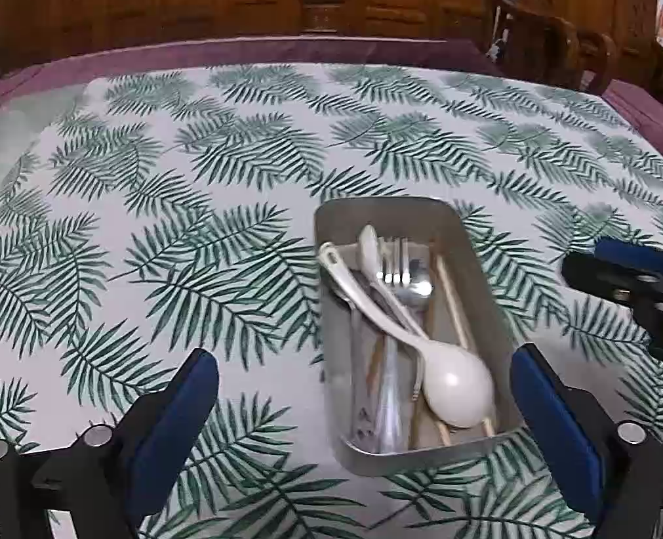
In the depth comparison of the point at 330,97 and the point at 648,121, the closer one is the point at 330,97.
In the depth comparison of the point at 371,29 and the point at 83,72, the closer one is the point at 83,72.
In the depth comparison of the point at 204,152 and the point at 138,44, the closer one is the point at 204,152.
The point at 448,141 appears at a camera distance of 51.1 cm.
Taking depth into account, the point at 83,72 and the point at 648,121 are 177.0 cm apart.
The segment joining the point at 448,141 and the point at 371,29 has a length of 91.5 cm.
